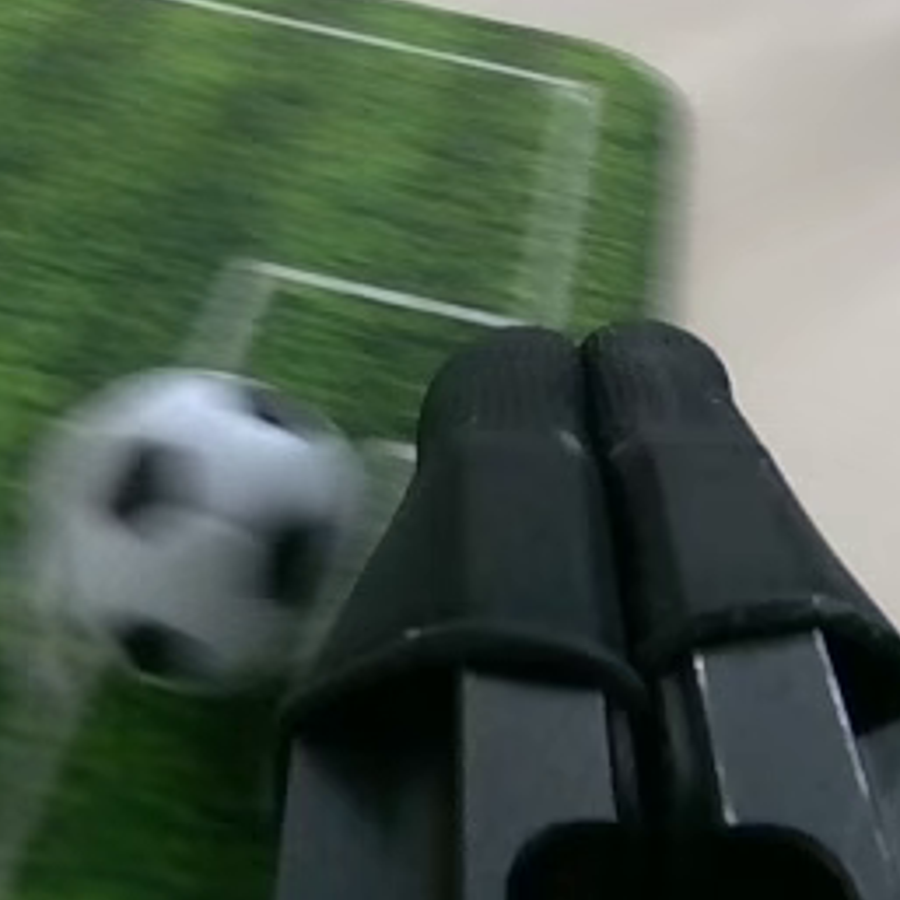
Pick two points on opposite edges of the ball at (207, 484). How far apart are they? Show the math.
True size ≈ 2.3 cm
Endpoints: (110, 655), (263, 387)
Apparent size = sqrt((263 - 110)^2 + (655 - 387)^2) = 309 px
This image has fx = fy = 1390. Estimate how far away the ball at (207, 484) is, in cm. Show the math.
Distance from the camera = focal length * true size / apparent size = 1390 * 2.3 / 309 = 10.3 cm
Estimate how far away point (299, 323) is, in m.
0.137
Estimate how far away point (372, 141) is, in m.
0.162
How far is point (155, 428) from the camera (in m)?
0.102
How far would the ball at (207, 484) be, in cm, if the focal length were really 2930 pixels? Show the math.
Distance from the camera = focal length * true size / apparent size = 2930 * 2.3 / 309 = 21.8 cm
